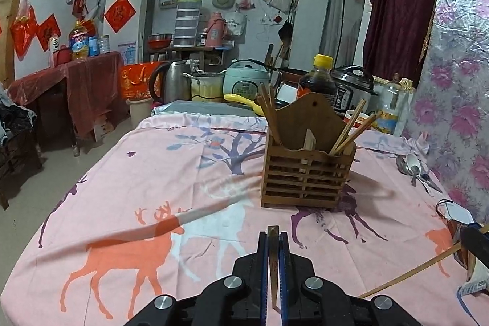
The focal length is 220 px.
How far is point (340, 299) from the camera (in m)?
0.069
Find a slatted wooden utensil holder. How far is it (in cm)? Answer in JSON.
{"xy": [297, 177], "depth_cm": 38.2}
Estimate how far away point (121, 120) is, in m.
1.861
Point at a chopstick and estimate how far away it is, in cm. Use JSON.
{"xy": [355, 115], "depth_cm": 37.7}
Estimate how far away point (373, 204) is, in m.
0.445
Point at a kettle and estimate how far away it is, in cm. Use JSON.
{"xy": [174, 84], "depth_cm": 90.8}
